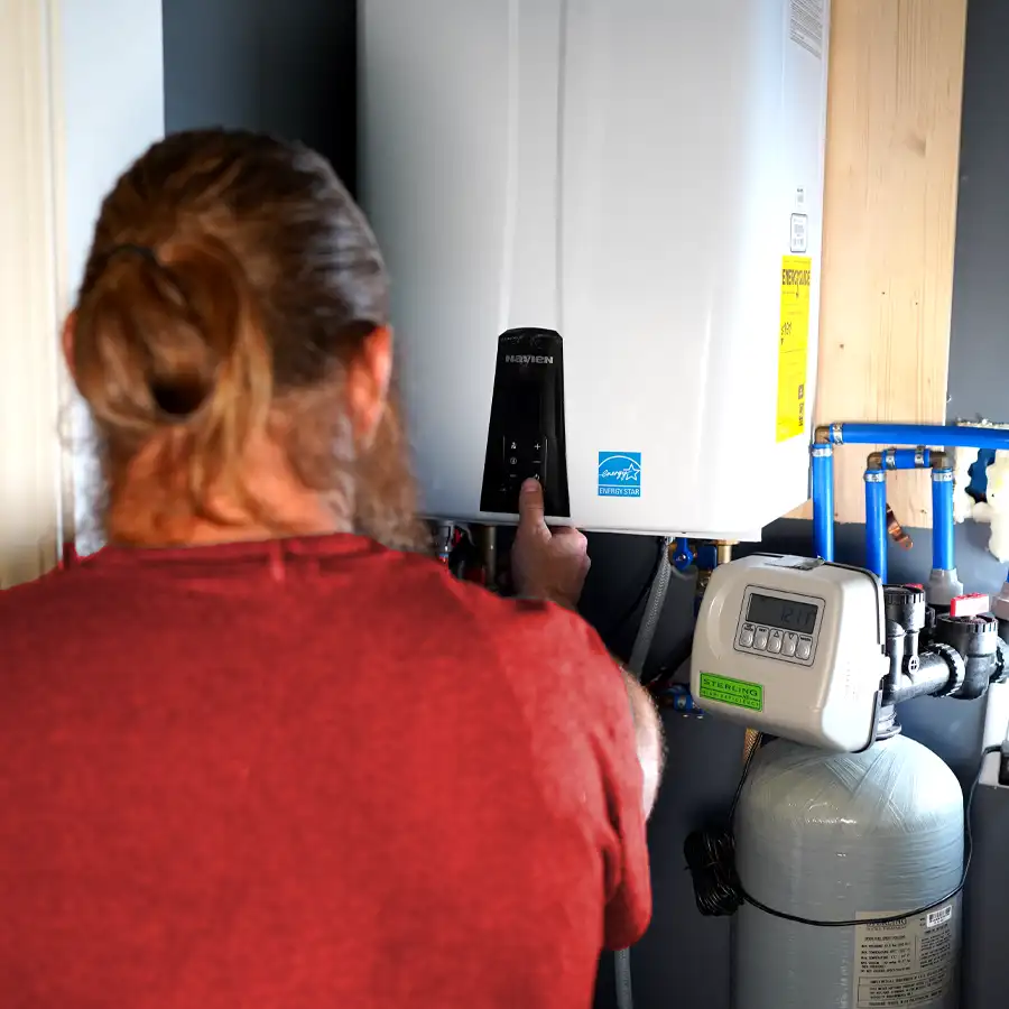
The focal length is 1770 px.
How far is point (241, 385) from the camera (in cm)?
120.8
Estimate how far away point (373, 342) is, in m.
1.264
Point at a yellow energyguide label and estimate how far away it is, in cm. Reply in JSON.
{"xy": [793, 345], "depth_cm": 186.5}
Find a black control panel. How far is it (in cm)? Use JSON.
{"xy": [527, 424], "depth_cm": 177.8}
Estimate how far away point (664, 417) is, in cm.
174.5
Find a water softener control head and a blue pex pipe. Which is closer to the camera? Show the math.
Water softener control head: at (792, 650), depth: about 171.6 cm
Blue pex pipe: at (876, 522), depth: about 194.1 cm
Depths: 171.6 < 194.1
Closer to the camera: water softener control head
